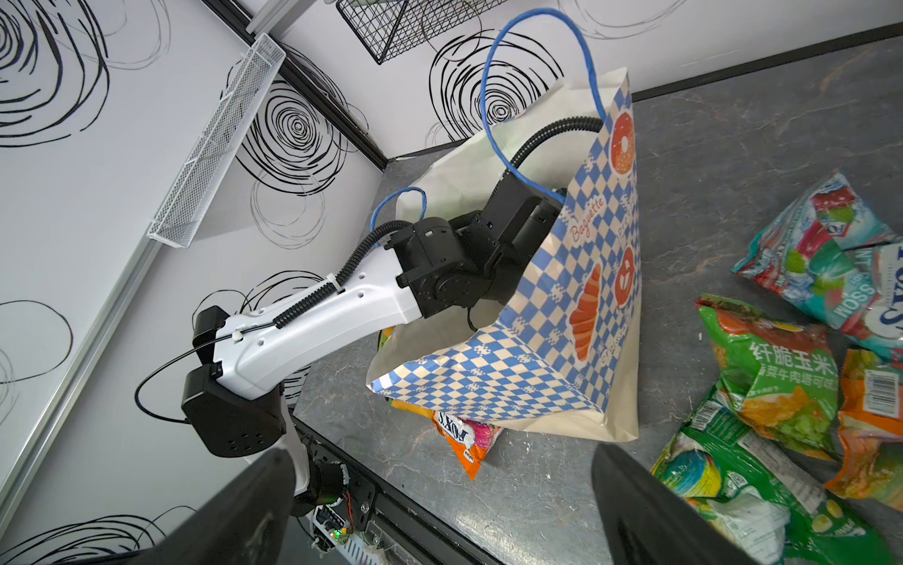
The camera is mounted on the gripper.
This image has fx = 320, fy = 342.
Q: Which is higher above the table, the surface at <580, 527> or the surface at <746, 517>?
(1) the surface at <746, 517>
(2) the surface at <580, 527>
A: (1) the surface at <746, 517>
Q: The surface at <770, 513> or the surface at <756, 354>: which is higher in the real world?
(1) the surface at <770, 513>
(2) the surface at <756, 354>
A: (2) the surface at <756, 354>
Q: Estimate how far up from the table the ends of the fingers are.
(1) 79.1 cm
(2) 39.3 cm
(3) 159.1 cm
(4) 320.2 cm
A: (2) 39.3 cm
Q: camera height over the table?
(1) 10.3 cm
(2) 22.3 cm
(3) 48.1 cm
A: (3) 48.1 cm
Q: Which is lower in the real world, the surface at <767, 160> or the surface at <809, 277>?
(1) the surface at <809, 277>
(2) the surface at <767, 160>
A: (2) the surface at <767, 160>
